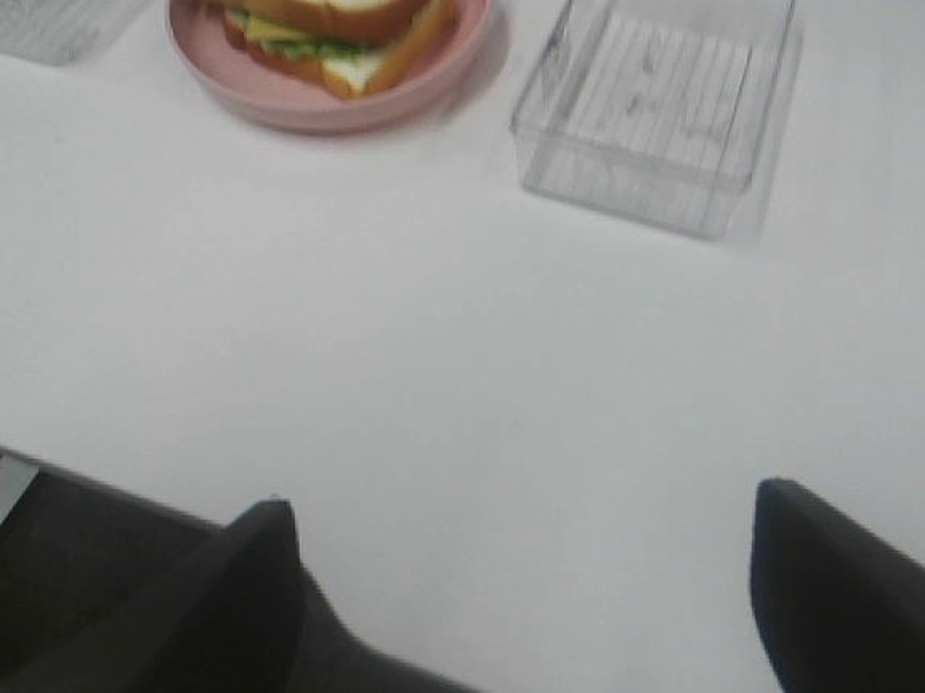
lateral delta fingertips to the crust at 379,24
0.070 m to the left.
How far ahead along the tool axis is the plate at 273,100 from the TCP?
0.411 m.
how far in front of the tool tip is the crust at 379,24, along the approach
0.403 m.
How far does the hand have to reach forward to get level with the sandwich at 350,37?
0.404 m.
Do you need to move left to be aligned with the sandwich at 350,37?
Yes.
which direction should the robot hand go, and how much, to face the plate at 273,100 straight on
0.138 m to the left / 0.032 m up.
